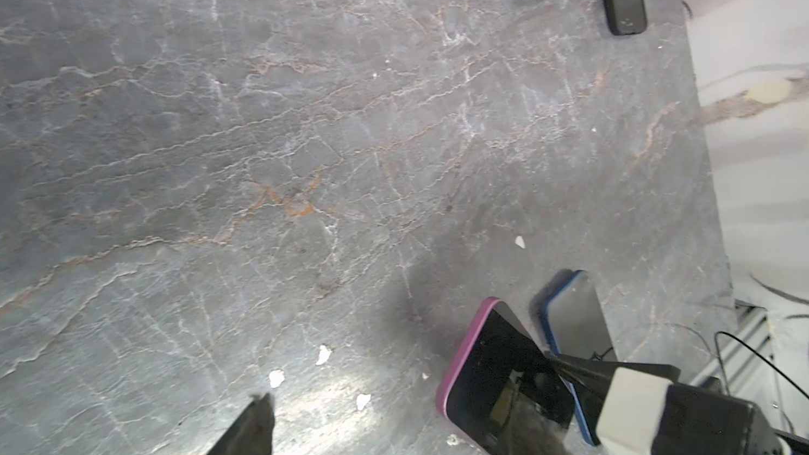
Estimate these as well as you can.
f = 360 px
If the blue-edged phone located at (573, 323) were perfectly sharp in this shot, would any blur on the pink-edged phone located at (497, 355) come from it being in front of the focus or behind the focus?
A: behind the focus
B: in front of the focus
Answer:
B
If a depth map placed the blue-edged phone located at (573, 323) at the distance where the pink-edged phone located at (497, 355) really is, would the mapped distance for the blue-edged phone located at (573, 323) be too low or too high?
A: too low
B: too high
Answer:
A
